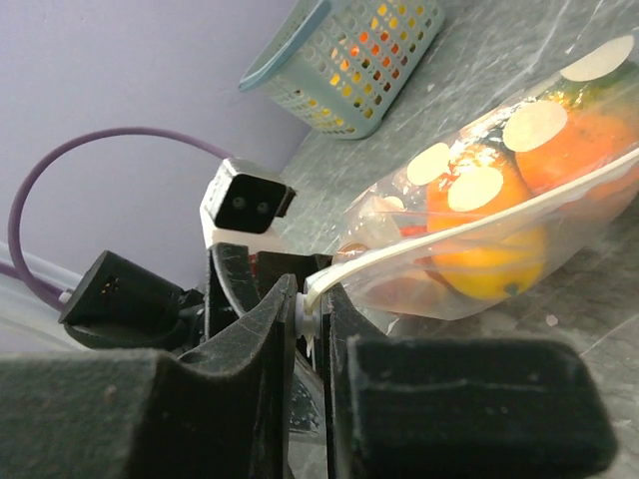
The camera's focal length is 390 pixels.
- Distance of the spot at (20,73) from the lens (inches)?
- About 24.1 in.
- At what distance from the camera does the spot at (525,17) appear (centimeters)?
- It's roughly 42.8 cm from the lens.
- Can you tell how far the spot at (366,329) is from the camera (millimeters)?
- That's 92 mm.
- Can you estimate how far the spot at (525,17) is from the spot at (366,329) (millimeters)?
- Just about 475 mm.
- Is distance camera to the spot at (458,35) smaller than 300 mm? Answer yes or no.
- no
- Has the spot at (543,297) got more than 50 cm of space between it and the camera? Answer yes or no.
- no
